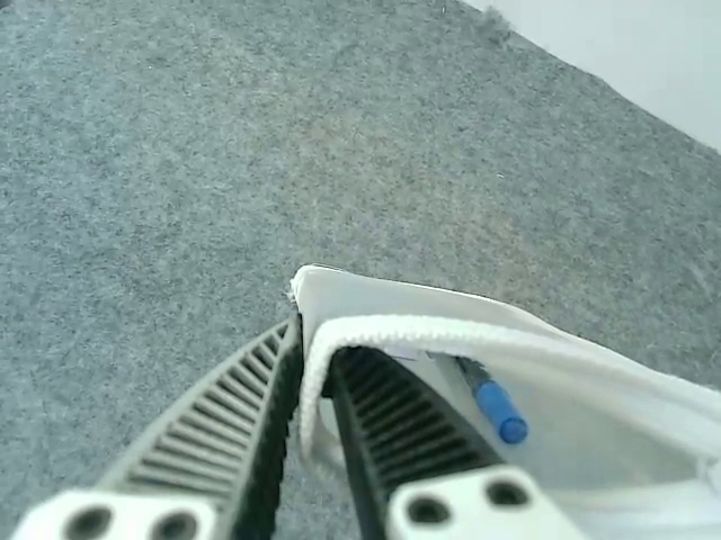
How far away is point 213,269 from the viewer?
0.974ft

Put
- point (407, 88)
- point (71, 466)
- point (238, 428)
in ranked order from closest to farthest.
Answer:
point (238, 428) < point (71, 466) < point (407, 88)

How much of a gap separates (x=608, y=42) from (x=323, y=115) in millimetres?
221

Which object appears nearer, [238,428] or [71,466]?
[238,428]

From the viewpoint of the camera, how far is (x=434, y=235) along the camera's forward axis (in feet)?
1.049

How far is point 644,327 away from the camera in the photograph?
1.002 feet

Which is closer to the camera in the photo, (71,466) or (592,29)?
(71,466)

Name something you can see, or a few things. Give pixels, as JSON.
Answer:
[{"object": "blue pen", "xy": [496, 408]}]

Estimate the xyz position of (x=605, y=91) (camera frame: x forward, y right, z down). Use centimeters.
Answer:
(39.1, 18.8, -14.0)

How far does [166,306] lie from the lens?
0.937 feet

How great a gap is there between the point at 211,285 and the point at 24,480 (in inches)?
5.09

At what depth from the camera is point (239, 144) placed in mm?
336

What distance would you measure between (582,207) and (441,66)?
14.9cm

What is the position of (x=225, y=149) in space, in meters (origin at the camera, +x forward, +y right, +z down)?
(0.333, -0.088, -0.082)

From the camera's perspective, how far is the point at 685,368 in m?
0.296

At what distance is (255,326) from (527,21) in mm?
320

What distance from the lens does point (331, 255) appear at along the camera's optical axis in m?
0.306

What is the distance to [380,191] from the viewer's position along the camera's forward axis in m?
0.330
